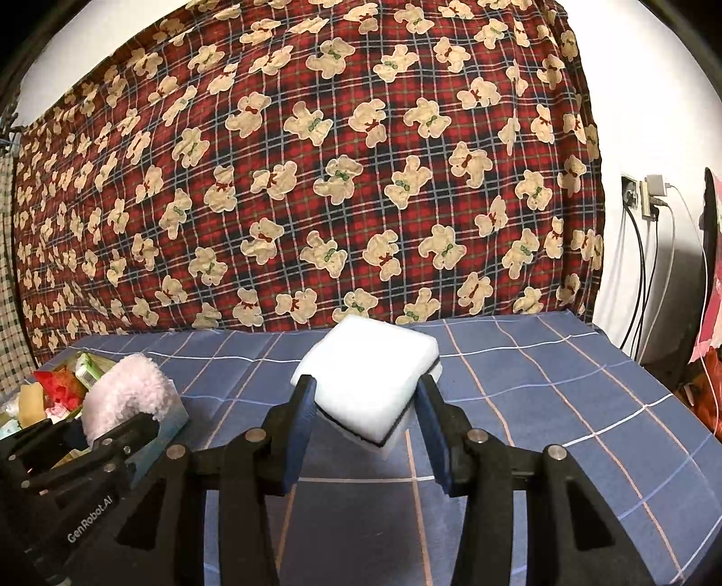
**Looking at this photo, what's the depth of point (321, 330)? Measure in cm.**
44.6 centimeters

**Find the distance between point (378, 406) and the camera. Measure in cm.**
10.3 centimeters

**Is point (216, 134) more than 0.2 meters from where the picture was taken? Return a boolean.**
true

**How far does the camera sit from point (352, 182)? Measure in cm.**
37.8 centimeters

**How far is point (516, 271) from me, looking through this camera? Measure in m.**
0.423 meters

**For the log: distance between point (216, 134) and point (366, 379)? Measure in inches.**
17.0 inches

